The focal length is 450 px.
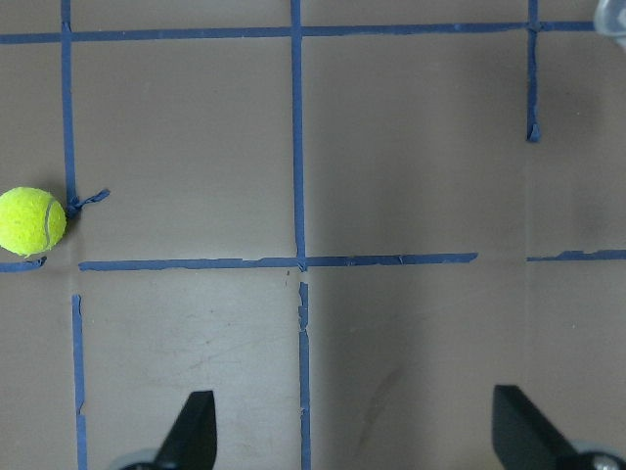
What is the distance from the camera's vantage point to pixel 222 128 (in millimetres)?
474

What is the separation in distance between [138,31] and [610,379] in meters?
0.621

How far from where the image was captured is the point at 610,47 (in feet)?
1.539

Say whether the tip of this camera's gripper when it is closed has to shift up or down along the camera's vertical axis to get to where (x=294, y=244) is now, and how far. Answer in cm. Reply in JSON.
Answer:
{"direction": "up", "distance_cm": 4.8}

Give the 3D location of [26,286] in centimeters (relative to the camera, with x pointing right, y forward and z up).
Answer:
(-30.9, 48.0, -5.6)

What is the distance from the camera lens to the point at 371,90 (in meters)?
0.472

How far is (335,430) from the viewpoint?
1.595 ft

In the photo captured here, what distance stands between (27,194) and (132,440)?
27.7 centimetres

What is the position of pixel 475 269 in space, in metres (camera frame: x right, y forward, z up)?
(0.168, 0.479, -0.038)

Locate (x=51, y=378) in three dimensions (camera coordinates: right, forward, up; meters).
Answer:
(-0.286, 0.484, -0.155)

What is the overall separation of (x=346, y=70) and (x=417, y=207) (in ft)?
0.525

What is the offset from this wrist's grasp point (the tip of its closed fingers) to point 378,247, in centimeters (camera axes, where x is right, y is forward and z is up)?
(5.2, 31.8, 4.5)

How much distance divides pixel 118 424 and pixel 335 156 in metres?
0.370

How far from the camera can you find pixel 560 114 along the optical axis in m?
0.472

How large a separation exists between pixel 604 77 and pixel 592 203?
13.1 centimetres

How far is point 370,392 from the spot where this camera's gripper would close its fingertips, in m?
0.345

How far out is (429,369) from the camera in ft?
1.586

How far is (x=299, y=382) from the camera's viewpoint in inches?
19.06

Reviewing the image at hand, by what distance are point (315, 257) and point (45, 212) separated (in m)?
0.265

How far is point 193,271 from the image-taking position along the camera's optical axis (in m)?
0.480

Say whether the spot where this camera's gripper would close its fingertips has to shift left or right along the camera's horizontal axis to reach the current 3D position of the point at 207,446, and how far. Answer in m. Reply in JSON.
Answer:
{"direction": "left", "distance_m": 0.045}

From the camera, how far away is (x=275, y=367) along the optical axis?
0.483 m
